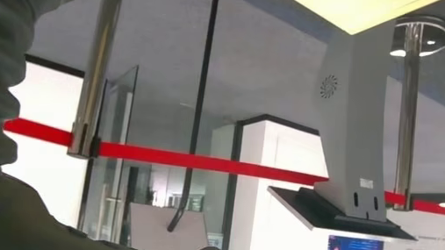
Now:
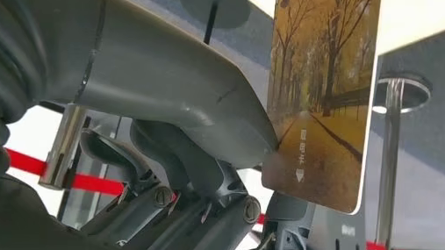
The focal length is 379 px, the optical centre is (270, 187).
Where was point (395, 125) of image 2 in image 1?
[414, 69]
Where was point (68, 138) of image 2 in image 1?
[90, 105]
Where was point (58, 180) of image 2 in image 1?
[85, 149]
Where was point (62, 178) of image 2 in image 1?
[89, 147]
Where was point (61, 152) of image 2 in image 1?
[84, 121]
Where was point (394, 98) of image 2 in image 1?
[413, 42]
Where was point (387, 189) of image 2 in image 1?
[406, 139]
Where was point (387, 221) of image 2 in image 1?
[406, 170]
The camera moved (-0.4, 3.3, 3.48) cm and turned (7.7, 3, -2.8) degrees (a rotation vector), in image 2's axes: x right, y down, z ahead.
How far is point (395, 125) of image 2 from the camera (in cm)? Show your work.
Same point in image 1: (414, 69)
Lens distortion: small
With the camera's turn undone = (414, 69) rotated by (-7.7, -3, 2.8) degrees = (392, 131)
Parallax in y = 131 - 125 = 6 px, too small to triangulate
Depth: about 200.4 cm
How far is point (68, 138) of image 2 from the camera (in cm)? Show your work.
Same point in image 1: (90, 105)
Lens distortion: small
With the camera's turn undone = (90, 105) rotated by (-7.7, -3, 2.8) degrees = (72, 147)
Parallax in y = 147 - 138 = 9 px, too small to triangulate
Depth: about 111.1 cm
